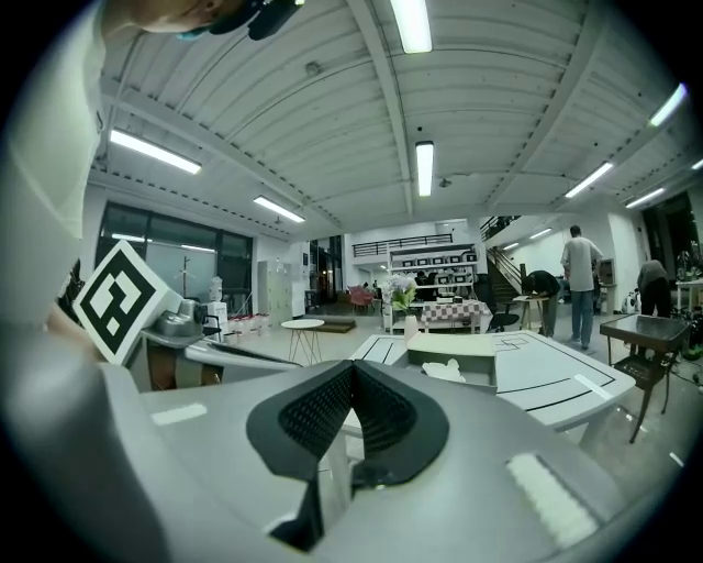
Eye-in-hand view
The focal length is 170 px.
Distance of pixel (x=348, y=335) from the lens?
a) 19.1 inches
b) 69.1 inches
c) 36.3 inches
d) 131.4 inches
d

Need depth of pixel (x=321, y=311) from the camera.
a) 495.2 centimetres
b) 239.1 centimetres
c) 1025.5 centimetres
a

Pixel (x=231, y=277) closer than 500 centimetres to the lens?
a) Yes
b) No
a

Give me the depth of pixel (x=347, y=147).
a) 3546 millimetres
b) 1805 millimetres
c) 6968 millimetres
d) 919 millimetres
b

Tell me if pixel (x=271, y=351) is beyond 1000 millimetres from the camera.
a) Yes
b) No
a

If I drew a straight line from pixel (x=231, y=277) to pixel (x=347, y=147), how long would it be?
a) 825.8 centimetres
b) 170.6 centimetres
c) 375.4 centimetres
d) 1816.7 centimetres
c

